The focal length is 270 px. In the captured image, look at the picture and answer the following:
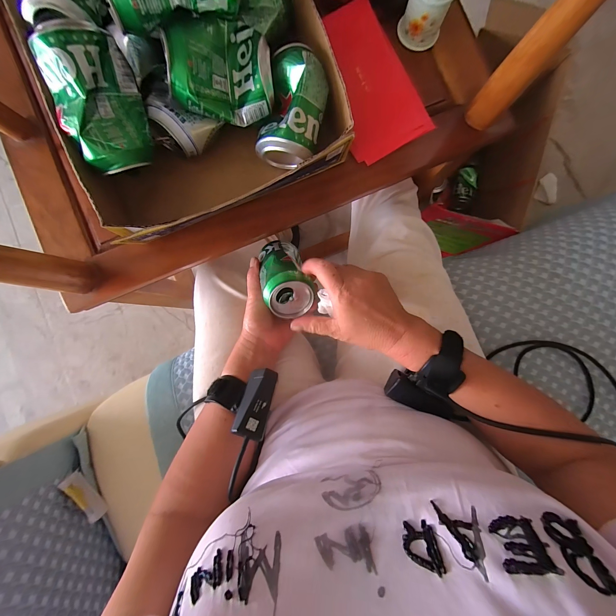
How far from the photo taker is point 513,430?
9.94 inches

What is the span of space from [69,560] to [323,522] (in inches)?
15.80

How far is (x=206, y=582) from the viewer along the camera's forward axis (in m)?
0.164

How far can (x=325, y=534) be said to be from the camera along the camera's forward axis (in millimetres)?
173

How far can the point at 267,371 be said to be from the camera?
0.978 ft

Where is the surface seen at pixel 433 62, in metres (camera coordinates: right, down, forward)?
(0.156, -0.306, 0.337)

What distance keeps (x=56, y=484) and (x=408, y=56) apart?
0.719 meters

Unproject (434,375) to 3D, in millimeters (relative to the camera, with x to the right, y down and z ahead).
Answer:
(125, 66, 267)

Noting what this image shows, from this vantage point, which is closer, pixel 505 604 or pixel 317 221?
pixel 505 604

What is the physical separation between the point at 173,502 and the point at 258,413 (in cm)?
11.3

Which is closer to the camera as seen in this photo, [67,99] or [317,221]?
[67,99]

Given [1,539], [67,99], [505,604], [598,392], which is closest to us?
[505,604]

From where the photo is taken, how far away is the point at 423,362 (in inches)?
10.83

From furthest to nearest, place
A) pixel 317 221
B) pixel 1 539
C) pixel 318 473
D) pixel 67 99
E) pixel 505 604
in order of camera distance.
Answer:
pixel 317 221 → pixel 1 539 → pixel 67 99 → pixel 318 473 → pixel 505 604

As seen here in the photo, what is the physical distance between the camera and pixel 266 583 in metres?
0.157

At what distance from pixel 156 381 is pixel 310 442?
0.299 meters

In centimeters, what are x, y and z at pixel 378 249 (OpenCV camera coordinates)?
(9.5, -7.9, 36.6)

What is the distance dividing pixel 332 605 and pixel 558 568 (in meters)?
0.118

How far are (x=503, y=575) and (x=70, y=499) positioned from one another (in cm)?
50.5

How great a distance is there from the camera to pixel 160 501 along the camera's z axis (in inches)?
10.45

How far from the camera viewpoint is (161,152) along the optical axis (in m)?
0.323

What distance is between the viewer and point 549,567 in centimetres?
13.8
